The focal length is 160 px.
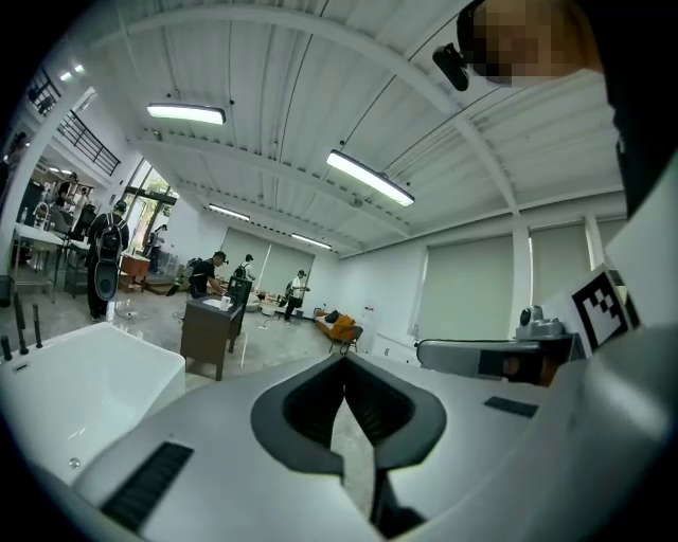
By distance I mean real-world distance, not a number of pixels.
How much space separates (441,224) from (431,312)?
1.563 metres

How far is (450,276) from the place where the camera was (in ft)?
8.149

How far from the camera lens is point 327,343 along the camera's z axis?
12.500 feet

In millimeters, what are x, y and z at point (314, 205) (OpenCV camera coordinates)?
(-622, -1471, 3310)

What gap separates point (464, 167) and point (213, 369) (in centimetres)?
374.5

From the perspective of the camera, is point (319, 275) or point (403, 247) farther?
point (319, 275)

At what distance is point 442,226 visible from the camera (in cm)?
246.6

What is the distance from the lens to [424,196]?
2160 millimetres

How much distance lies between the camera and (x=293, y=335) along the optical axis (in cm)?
374.3

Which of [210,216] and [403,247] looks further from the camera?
[210,216]

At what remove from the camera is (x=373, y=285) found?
413.6 centimetres

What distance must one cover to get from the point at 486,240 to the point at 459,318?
1317mm

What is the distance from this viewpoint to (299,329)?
433.0cm

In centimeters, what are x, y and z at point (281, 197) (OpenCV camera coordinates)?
(-135.0, -167.3, 321.0)

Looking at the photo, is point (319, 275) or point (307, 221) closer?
point (307, 221)

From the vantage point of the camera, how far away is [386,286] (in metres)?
3.696

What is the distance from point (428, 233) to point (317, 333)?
12.583 feet

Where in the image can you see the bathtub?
[73,381]
